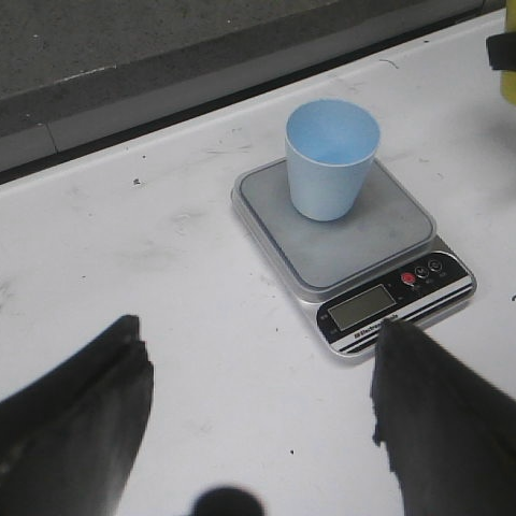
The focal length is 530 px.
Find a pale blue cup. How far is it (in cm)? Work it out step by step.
Pixel: (333, 134)
Endpoints: (333, 99), (333, 219)
Size in the image = 219 - 99 = 120 px
Physical size ≈ 9.9 cm
Depth = focal length × physical size / size in the image = 530 × 9.9 / 120 = 43.7 cm
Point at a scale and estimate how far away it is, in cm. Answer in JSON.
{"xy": [376, 263], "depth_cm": 43.8}
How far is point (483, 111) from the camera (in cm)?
61.3
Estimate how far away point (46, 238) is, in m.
0.489
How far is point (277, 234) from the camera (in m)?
0.450
